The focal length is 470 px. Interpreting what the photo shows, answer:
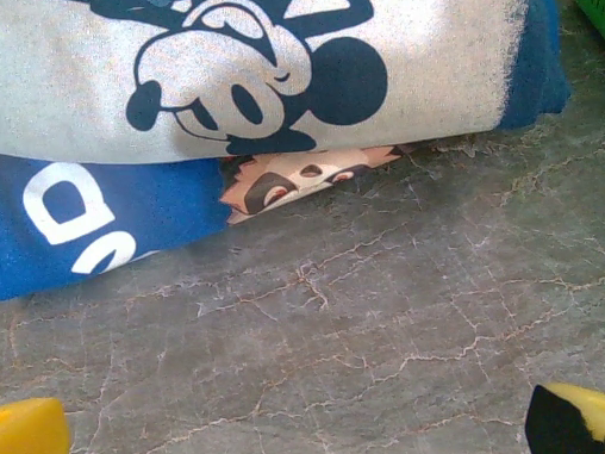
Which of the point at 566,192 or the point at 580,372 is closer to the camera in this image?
the point at 580,372

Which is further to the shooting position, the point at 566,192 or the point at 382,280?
the point at 566,192

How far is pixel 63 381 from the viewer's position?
0.163 meters

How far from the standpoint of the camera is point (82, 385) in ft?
0.534

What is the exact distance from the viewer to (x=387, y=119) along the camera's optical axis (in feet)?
0.486

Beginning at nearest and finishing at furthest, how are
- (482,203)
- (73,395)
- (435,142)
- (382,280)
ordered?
(73,395) → (382,280) → (482,203) → (435,142)

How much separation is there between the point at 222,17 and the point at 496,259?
0.460 feet

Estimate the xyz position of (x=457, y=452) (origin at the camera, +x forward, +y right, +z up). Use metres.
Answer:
(0.149, 0.050, -0.072)

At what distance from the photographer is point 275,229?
0.205 meters

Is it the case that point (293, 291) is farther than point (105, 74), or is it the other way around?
point (293, 291)

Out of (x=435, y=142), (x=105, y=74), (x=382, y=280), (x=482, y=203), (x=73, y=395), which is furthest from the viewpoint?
(x=435, y=142)

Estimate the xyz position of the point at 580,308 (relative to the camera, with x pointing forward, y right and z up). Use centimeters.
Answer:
(18.0, 10.6, -3.1)

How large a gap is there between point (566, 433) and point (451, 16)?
0.116 m

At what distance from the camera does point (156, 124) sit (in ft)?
0.458

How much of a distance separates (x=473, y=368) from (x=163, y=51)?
0.478ft

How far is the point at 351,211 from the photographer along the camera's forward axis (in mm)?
211

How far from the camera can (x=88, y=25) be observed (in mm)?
132

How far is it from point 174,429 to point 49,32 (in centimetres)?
12.7

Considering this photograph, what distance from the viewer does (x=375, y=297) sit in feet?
0.604

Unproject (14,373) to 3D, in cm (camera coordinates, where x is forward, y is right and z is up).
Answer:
(16.6, -10.5, -5.3)

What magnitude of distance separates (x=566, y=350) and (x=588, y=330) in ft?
0.045

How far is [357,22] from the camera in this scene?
0.137 meters

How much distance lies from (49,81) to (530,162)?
207 millimetres
